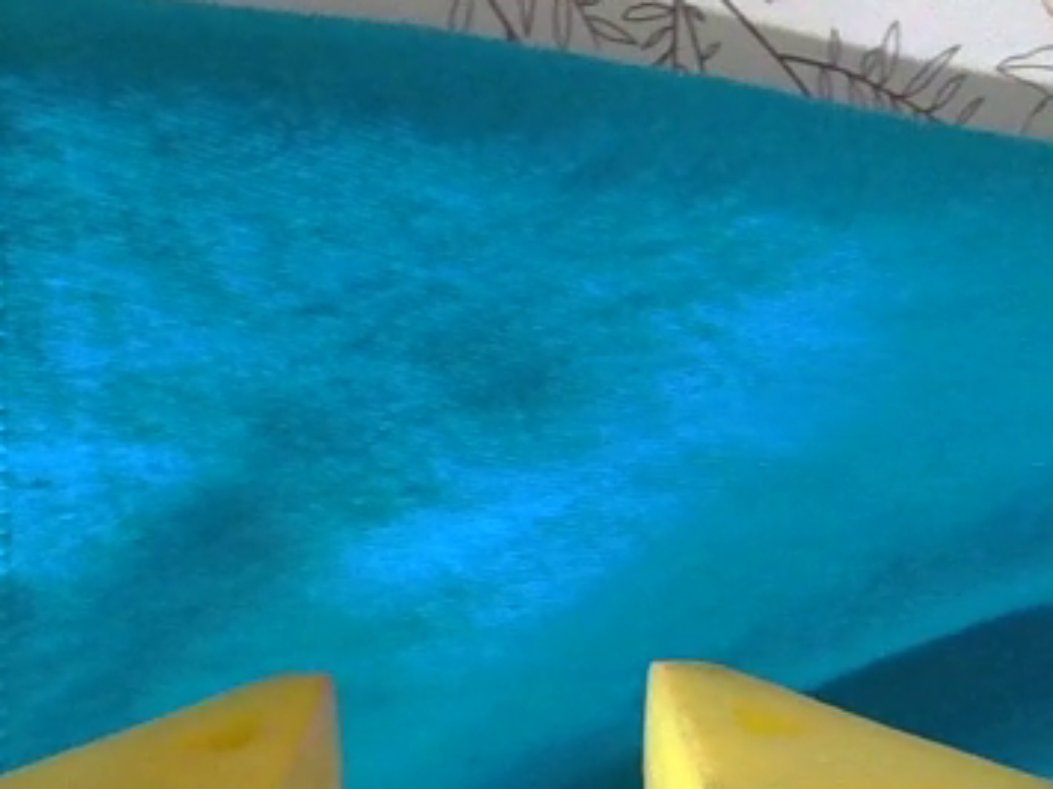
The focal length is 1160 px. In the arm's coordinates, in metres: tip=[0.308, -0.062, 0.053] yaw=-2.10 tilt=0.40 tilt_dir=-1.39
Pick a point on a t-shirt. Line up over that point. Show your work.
T-shirt: pixel (553, 274)
Going straight down, the gripper lands at: (413, 589)
Error right in the picture ≈ 0.013 m
Error up in the picture ≈ 0.033 m
Picture right, in the arm's axes = (cos(yaw), sin(yaw)) = (cos(-2.10), sin(-2.10)) = (-0.505, -0.863)
Picture up, in the arm's axes = (-sin(yaw), cos(yaw)) = (0.863, -0.505)
Move = error right × picture right + error up × picture up = 0.013 × (-0.505, -0.863) + 0.033 × (0.863, -0.505) = (0.022, -0.028) m
Goal = tip + move = (0.308, -0.062) + (0.022, -0.028) = (0.330, -0.090) m
Distance to move = √(0.022² + (-0.028)²) = 0.036 m
Lined up before the move (within 0.02 m)? 0.036 ≥ 0.02, so no
